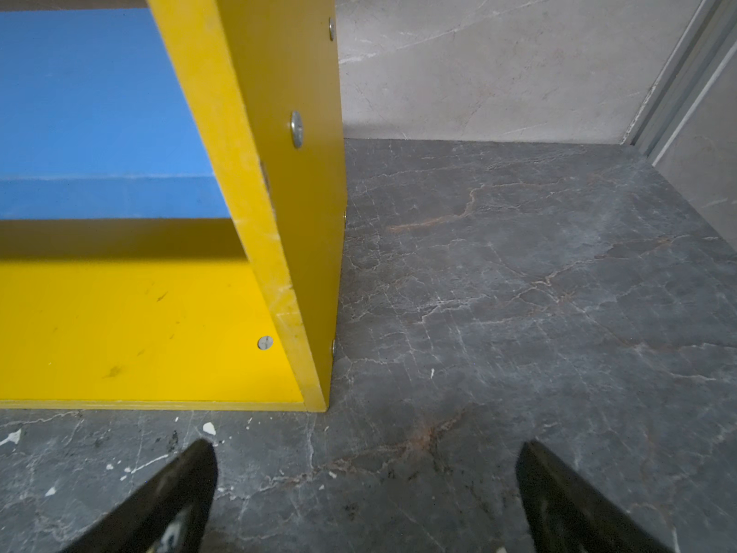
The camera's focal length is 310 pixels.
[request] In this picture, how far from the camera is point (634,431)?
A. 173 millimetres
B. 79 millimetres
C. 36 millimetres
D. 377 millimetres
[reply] A. 173 millimetres
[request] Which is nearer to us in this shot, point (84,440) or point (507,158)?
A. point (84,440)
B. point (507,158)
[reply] A. point (84,440)
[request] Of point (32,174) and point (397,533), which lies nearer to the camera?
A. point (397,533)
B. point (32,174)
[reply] B. point (32,174)
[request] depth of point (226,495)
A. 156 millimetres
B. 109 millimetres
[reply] A. 156 millimetres
